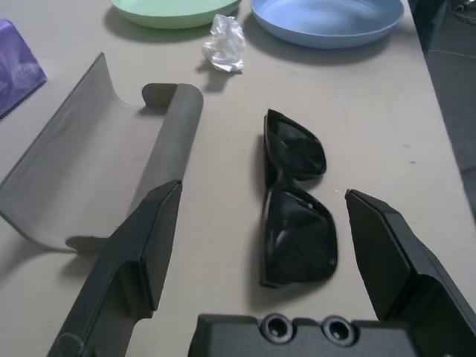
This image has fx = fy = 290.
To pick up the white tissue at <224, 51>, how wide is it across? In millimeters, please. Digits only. 45
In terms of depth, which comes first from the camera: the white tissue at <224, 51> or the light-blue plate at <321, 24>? white tissue
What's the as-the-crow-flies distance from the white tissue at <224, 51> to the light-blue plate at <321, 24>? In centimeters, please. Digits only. 17.0
